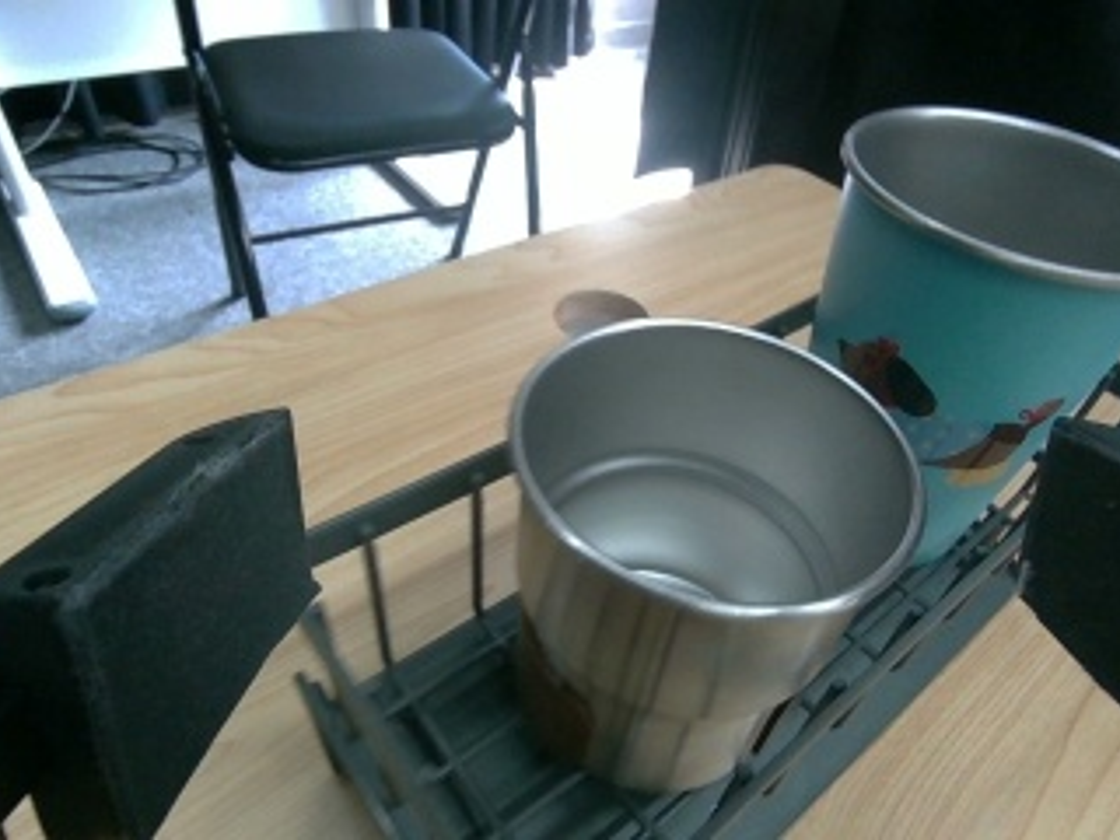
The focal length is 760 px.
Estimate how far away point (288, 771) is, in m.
0.22
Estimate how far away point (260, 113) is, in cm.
93.4
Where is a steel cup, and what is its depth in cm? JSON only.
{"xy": [708, 554], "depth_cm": 18.6}
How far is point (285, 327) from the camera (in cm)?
36.4
